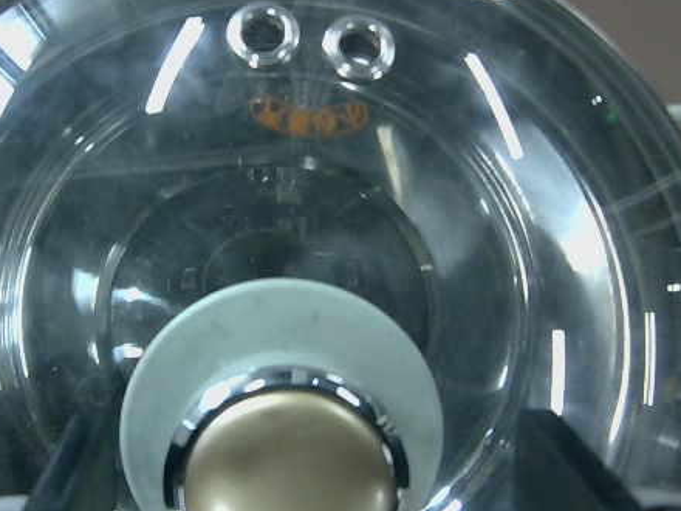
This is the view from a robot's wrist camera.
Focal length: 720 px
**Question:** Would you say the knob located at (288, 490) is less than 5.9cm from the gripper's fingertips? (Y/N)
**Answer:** Y

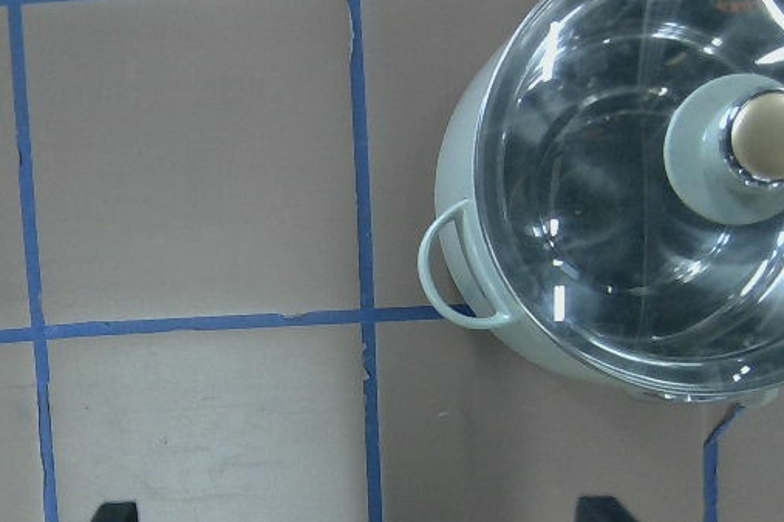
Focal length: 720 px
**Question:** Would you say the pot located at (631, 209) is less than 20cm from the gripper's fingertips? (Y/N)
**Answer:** N

